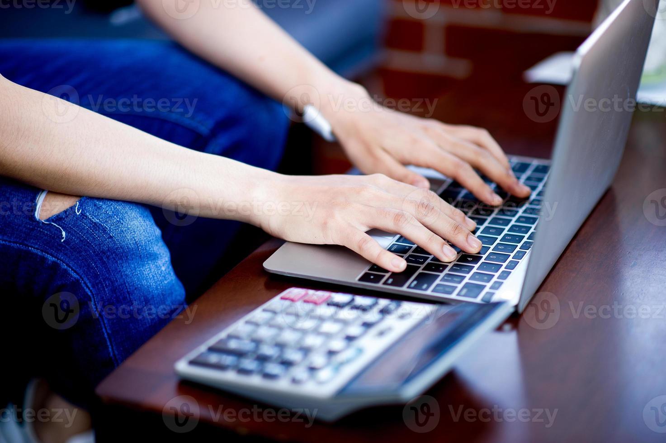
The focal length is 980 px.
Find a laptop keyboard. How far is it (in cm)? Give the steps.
Position in the image: (491, 233)
Endpoints: (378, 288), (549, 171)
Span in the image = √((549 - 378)² + (288 - 171)²) = 207 px
Real span ≈ 13.5 cm
Distance from the camera = focal length × real span / span in the image = 980 × 13.5 / 207 = 63.9 cm
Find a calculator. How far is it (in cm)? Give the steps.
Position in the image: (337, 349)
Endpoints: (175, 368), (511, 312)
Span in the image = √((511 - 175)² + (368 - 312)²) = 341 px
Real span ≈ 18.1 cm
Distance from the camera = focal length × real span / span in the image = 980 × 18.1 / 341 = 52.0 cm
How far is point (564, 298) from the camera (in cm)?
60.2
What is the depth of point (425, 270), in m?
0.618
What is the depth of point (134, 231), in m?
0.642
